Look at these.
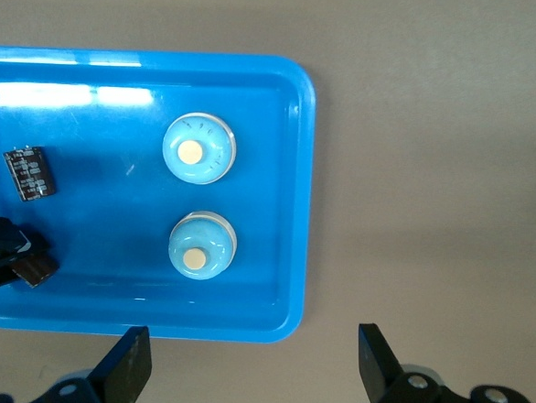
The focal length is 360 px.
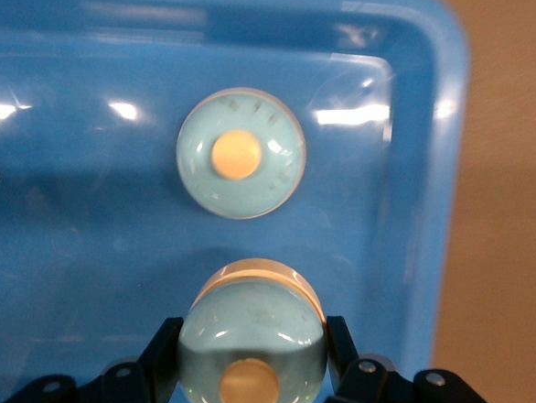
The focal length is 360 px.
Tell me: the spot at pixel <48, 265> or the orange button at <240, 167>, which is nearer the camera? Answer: the orange button at <240, 167>
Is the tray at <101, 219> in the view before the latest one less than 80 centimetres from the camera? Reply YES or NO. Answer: YES
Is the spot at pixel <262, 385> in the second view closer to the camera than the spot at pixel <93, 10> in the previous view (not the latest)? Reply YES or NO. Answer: YES
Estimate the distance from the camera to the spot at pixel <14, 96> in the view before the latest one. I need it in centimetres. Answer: 32.9 centimetres
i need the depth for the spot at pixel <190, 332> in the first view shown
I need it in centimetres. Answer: 34.8 centimetres
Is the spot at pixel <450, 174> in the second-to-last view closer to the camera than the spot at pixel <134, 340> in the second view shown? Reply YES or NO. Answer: NO
